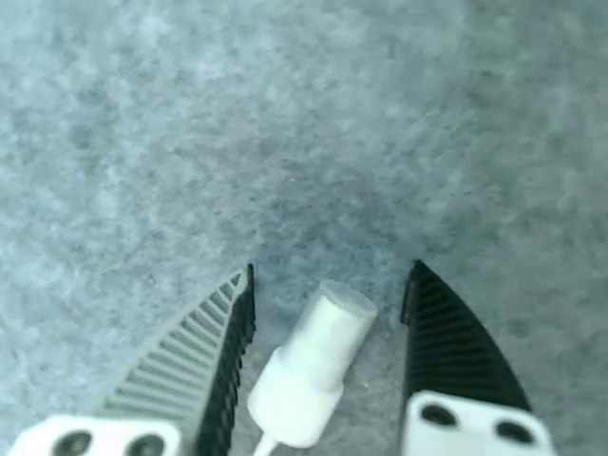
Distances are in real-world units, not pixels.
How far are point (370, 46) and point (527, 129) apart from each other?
1.92 inches

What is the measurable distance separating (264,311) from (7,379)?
93mm

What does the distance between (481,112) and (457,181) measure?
0.064ft

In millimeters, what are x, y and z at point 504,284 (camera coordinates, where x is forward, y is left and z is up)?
(129, -60, -16)

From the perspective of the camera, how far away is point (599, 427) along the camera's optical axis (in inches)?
5.52

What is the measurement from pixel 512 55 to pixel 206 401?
11.3 cm

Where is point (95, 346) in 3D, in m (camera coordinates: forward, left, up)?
(0.141, 0.068, -0.038)

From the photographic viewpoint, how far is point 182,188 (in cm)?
12.6

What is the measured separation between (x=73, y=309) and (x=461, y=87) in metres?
0.135

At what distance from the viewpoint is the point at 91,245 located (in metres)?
0.132

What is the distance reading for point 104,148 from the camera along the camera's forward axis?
0.124 meters

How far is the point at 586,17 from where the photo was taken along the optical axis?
0.112 m

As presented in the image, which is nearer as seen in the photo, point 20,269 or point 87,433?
point 87,433

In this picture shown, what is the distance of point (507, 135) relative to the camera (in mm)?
119

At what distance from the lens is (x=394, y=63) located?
0.116 metres

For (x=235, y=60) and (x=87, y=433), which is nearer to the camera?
(x=87, y=433)

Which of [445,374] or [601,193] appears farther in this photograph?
[601,193]

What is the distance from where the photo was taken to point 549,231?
12.5 cm

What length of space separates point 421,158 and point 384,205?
0.017 m

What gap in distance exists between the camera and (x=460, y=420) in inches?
2.90

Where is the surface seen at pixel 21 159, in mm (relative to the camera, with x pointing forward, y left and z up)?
(126, 83, 21)
